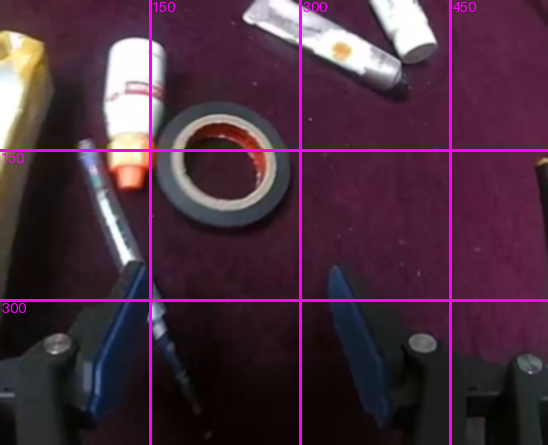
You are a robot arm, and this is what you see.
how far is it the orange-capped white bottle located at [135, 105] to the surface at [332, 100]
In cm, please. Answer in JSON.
{"result_cm": 11.4}
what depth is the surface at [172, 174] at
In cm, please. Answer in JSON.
{"result_cm": 15.6}
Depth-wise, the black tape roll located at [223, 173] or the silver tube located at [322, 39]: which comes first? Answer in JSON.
{"result": "black tape roll"}
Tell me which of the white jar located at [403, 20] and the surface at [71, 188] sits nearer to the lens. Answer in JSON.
{"result": "surface at [71, 188]"}
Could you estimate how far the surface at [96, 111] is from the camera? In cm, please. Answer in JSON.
{"result_cm": 16.7}
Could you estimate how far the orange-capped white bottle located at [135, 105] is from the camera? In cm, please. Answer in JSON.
{"result_cm": 15.0}
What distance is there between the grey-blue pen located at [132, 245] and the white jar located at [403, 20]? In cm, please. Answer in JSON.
{"result_cm": 21.6}
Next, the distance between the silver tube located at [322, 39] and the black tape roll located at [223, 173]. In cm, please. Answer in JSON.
{"result_cm": 10.6}
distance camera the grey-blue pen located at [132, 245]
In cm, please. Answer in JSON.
{"result_cm": 15.5}
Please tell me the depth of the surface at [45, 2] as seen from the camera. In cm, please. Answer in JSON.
{"result_cm": 17.1}
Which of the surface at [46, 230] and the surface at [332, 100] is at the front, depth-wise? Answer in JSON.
{"result": "surface at [46, 230]"}
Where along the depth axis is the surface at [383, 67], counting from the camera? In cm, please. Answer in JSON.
{"result_cm": 20.9}
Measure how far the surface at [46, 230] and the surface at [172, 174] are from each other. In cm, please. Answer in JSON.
{"result_cm": 6.2}
